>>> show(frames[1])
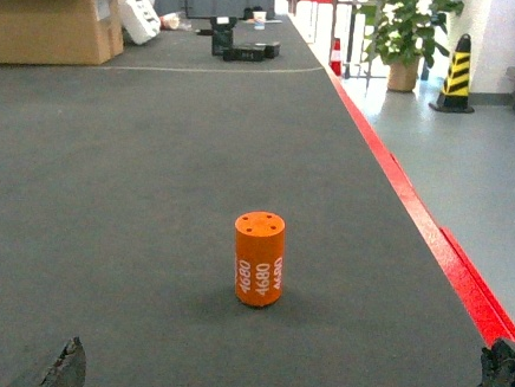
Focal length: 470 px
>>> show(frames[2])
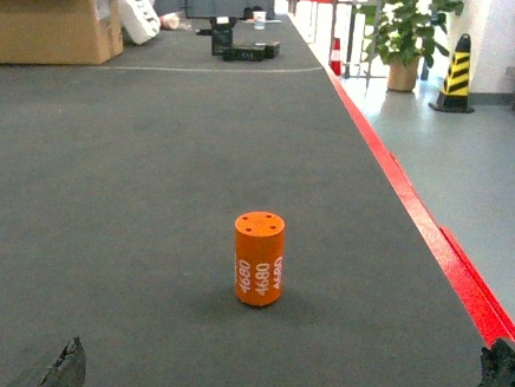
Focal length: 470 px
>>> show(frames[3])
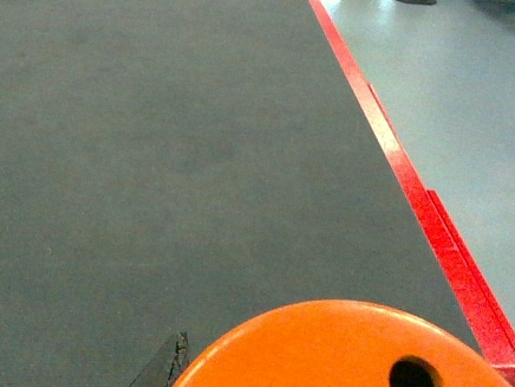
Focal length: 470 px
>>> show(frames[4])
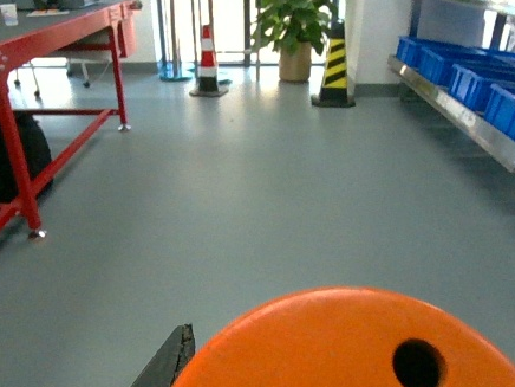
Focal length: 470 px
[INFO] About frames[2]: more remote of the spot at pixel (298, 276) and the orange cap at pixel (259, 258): spot at pixel (298, 276)
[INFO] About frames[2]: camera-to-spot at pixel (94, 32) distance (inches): 58.7
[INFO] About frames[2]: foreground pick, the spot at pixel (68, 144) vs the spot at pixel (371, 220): spot at pixel (371, 220)
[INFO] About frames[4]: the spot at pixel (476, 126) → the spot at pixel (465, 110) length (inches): 5.8
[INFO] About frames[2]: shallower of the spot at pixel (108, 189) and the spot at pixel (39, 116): spot at pixel (108, 189)
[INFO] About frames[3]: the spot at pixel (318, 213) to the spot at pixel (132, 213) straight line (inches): 7.2
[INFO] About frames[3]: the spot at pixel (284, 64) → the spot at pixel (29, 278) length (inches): 21.2
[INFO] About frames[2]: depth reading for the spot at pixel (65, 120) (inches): 38.7
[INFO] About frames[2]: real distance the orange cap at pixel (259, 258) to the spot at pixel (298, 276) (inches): 3.4
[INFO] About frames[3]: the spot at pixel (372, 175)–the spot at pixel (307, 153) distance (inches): 3.2
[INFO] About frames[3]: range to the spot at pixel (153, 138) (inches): 22.2
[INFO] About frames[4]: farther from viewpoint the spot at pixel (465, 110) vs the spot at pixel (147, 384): spot at pixel (465, 110)
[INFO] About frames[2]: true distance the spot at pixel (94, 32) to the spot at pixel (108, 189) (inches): 39.5
